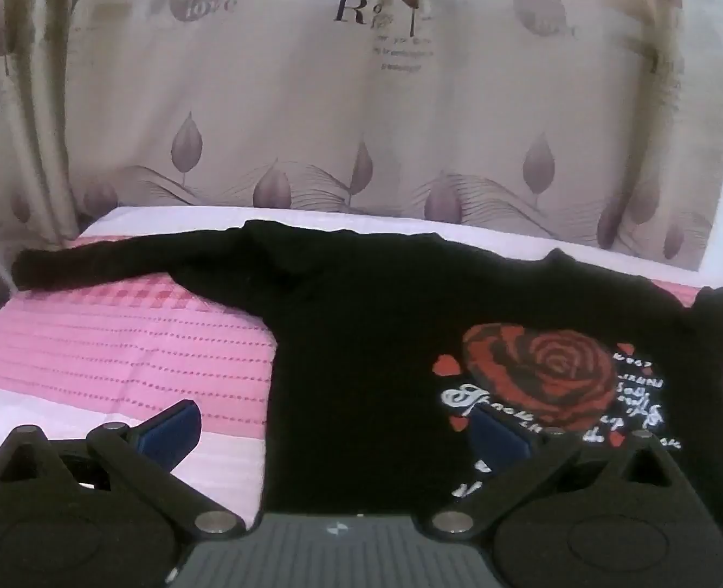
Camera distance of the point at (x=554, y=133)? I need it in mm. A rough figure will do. 563 millimeters
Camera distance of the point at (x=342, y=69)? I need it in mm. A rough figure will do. 517 millimeters
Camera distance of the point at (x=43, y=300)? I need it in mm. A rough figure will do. 305 millimeters
